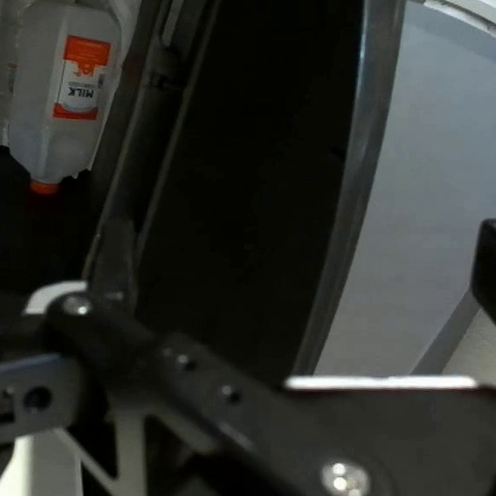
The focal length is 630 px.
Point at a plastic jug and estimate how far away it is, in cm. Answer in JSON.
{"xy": [71, 32], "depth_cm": 75.4}
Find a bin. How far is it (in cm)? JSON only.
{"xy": [225, 187], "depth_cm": 40.1}
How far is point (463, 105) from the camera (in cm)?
48.2
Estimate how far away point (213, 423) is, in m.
0.080
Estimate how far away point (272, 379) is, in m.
0.246
